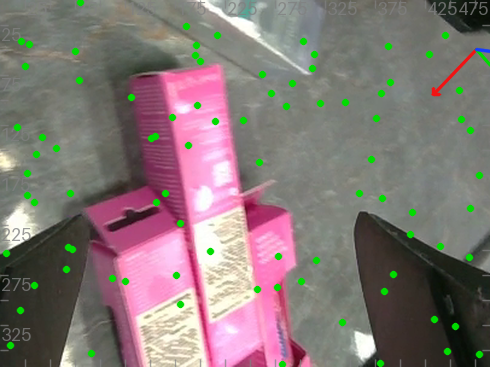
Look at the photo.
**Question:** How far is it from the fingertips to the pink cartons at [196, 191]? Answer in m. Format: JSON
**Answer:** {"estimate_m": 0.082}

